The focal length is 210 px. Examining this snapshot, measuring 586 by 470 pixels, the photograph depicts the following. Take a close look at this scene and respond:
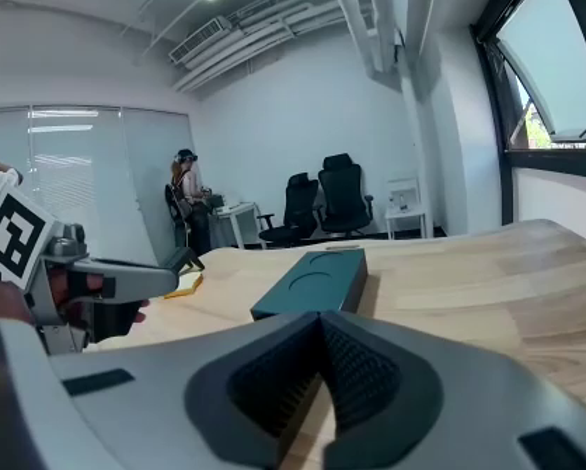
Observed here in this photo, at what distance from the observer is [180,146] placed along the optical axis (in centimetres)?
290.1

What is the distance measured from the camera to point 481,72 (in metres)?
0.779

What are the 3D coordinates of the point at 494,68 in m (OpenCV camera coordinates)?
(1.194, -0.990, 0.694)

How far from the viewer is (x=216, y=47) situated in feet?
6.557

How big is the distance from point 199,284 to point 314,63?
2763 mm

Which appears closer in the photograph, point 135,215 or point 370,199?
point 370,199

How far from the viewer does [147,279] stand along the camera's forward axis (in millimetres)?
177

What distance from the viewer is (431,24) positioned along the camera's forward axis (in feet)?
2.663

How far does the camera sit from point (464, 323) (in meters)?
0.253

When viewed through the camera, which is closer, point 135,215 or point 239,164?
point 135,215

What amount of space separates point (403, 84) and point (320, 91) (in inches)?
42.21

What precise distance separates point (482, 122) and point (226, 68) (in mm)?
3036

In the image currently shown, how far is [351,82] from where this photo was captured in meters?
2.048

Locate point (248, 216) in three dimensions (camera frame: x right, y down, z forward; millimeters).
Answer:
(-684, -274, 3263)

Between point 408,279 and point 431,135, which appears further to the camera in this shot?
point 431,135

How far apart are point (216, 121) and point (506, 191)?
11.866 ft

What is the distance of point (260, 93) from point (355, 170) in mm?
1733

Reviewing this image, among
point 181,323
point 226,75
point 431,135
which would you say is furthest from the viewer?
point 226,75

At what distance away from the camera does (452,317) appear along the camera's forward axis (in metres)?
0.274

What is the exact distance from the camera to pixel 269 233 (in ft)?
7.952

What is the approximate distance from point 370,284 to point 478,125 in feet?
4.395

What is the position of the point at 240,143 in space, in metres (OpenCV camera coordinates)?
(-0.794, -1.311, 2.911)

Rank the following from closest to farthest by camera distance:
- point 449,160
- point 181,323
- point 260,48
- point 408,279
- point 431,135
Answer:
point 408,279, point 181,323, point 449,160, point 431,135, point 260,48
